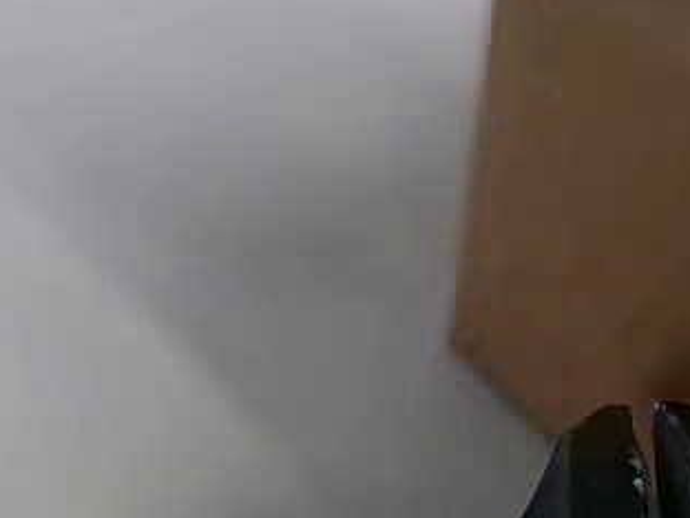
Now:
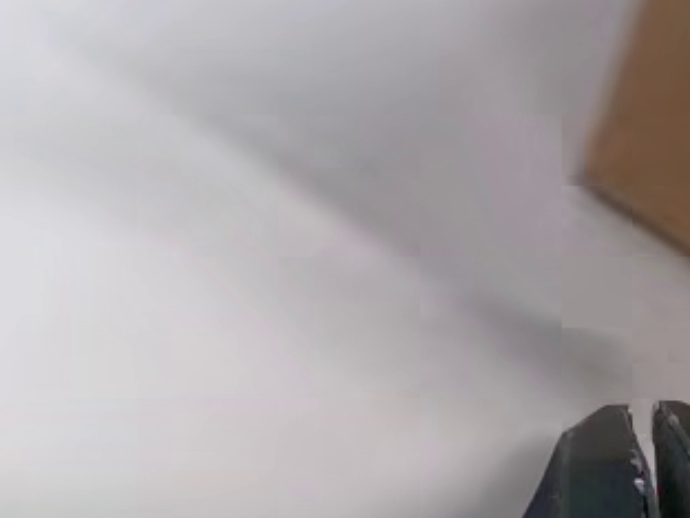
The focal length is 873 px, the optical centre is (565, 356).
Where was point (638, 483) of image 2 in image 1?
on the gripper
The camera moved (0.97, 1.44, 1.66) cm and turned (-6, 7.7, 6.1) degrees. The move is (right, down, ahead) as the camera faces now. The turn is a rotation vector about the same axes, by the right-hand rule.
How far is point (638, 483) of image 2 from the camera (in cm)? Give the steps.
In image 1: it moves with the camera, so can't triangulate
Estimated depth ≈ 7.4 cm
